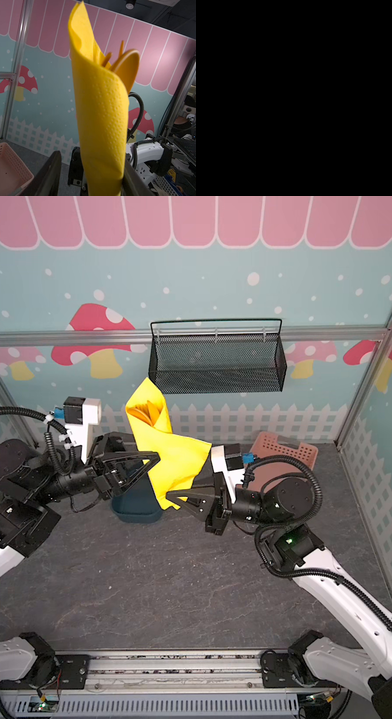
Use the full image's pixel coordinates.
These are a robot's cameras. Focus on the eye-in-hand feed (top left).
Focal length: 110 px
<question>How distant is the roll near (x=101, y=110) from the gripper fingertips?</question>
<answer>Looks like 5.5 cm.</answer>
